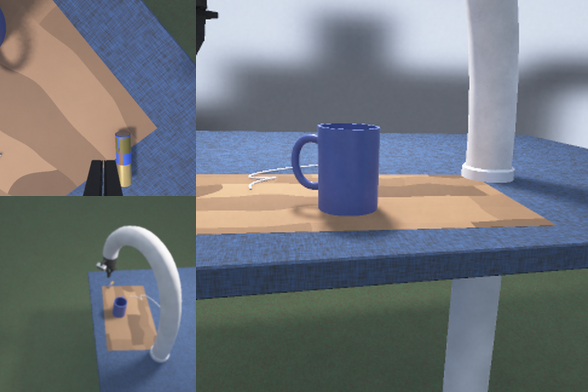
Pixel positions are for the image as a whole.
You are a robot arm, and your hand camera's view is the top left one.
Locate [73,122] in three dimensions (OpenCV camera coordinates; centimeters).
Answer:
(-2.9, 2.9, 25.5)

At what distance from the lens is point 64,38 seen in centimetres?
23.1

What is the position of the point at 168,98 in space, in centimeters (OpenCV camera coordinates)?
(8.4, 0.1, 24.1)

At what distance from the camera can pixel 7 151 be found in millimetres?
269

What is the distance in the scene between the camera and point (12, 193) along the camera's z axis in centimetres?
28.4

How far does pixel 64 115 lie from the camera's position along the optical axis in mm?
253

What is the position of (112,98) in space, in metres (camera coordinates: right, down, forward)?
(0.017, 0.001, 0.245)

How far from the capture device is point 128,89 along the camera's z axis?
241 mm

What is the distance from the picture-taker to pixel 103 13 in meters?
0.222

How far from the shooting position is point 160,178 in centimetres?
26.7

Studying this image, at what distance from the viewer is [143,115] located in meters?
0.247

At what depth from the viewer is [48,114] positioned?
0.254 meters
